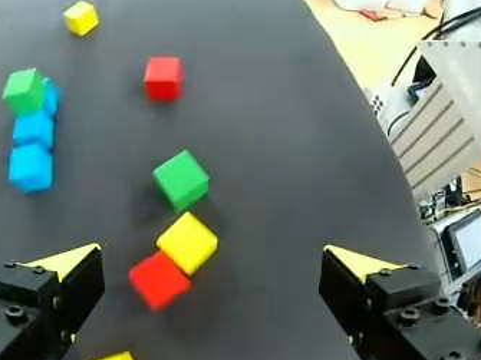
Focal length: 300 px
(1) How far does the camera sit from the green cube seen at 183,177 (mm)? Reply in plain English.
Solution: Along the camera's viewing axis, the green cube seen at 183,177 is 223 mm out.
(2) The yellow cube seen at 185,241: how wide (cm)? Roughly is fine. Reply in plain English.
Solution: The yellow cube seen at 185,241 is roughly 3 cm across.
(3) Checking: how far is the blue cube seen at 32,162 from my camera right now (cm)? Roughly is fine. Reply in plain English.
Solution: The range from the camera to the blue cube seen at 32,162 is 23 cm.
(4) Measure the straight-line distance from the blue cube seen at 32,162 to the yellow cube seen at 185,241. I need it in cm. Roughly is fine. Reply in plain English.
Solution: Taking depth into account, the blue cube seen at 32,162 and the yellow cube seen at 185,241 are 15 cm apart.
